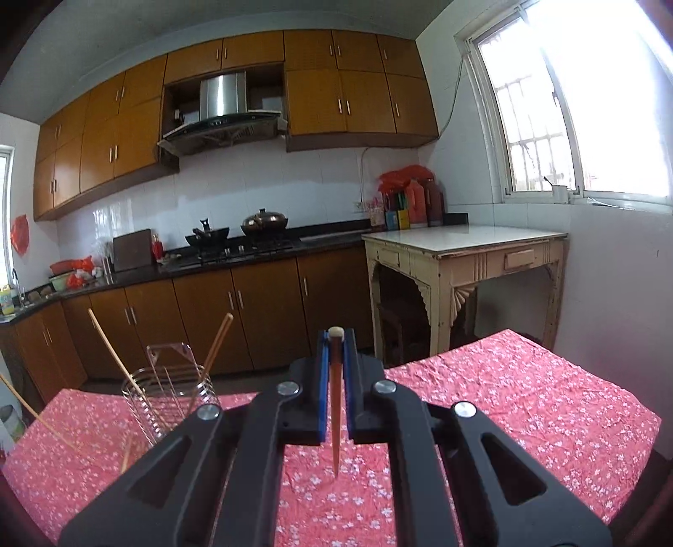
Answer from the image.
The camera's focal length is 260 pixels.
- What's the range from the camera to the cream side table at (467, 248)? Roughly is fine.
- 69 cm.
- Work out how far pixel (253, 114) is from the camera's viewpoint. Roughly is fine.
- 128 cm.
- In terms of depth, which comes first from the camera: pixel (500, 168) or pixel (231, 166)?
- Pixel (500, 168).
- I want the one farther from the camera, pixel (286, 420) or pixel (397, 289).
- Pixel (397, 289).
